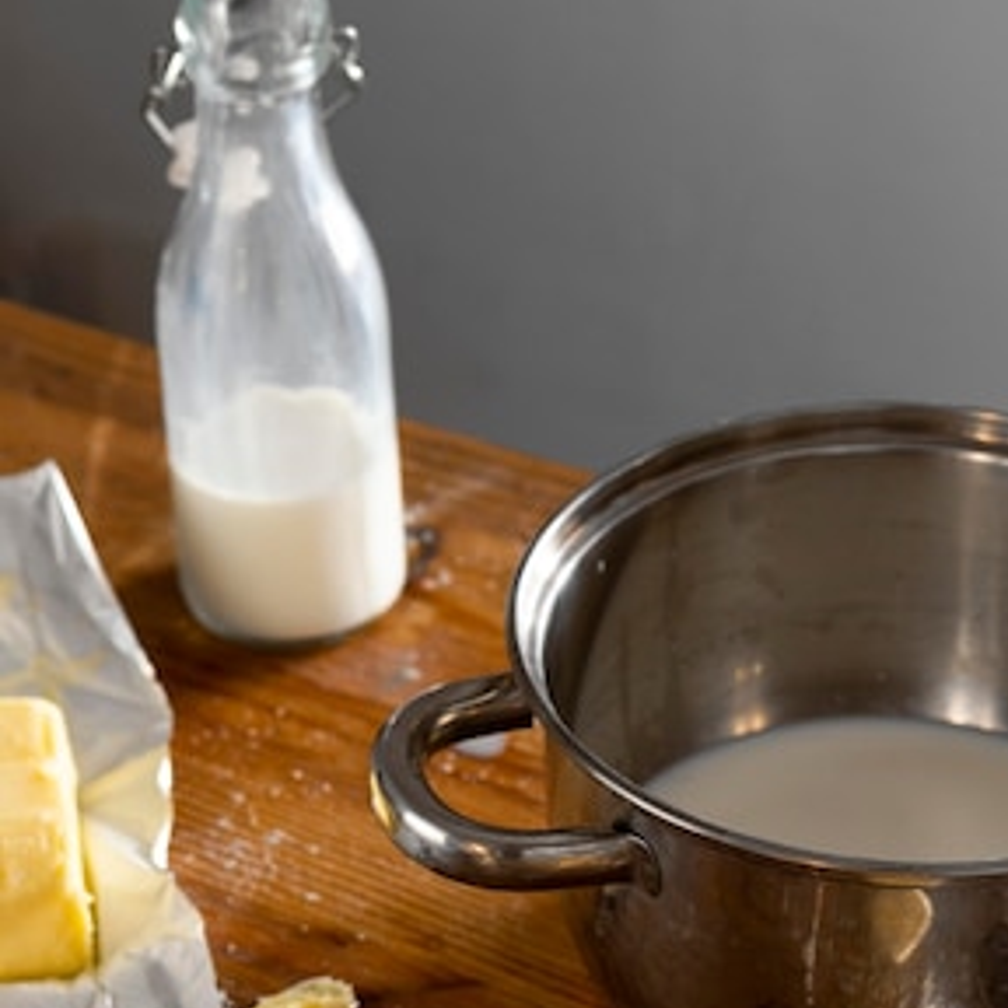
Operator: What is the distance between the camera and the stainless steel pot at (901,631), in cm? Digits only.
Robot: 122.9
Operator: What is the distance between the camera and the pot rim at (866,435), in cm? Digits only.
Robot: 118.7
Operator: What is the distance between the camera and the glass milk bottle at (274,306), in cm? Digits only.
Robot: 124.8
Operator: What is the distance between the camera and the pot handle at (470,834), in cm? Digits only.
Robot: 104.1
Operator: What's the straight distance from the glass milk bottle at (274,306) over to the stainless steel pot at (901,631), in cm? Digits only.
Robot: 21.1
